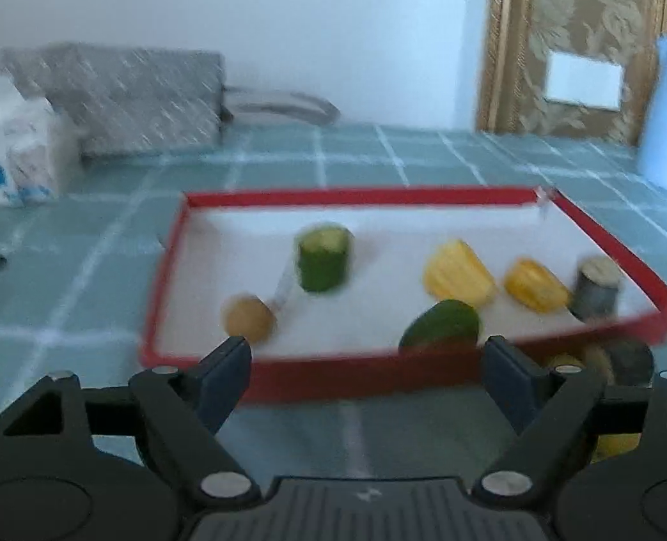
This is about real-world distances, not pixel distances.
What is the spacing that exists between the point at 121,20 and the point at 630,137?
1018 millimetres

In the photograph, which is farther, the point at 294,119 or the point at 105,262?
the point at 294,119

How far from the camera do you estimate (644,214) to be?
46.6 centimetres

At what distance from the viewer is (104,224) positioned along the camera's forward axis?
15.06 inches

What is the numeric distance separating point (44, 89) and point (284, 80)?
44.9cm

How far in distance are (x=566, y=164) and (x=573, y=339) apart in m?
0.455

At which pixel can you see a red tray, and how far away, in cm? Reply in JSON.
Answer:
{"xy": [321, 377], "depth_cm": 21.8}

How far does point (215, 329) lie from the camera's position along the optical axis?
0.271m

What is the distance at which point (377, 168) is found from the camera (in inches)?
20.90

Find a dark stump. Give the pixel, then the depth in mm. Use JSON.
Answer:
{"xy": [596, 289], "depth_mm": 278}

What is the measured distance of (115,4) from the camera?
0.696 meters

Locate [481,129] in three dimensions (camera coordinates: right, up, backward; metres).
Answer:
(0.256, 0.243, -0.778)

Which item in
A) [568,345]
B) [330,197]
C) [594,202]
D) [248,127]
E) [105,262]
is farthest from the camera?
[248,127]

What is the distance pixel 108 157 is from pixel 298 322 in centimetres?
38.9

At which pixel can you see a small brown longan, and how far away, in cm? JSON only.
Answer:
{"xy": [248, 317], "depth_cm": 25.0}

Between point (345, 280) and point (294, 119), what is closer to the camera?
point (345, 280)

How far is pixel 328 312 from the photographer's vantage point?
29.2 centimetres

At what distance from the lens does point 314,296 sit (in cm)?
30.5

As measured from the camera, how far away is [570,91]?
2.510ft

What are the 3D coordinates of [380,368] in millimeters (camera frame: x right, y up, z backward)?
(22, -46, -220)
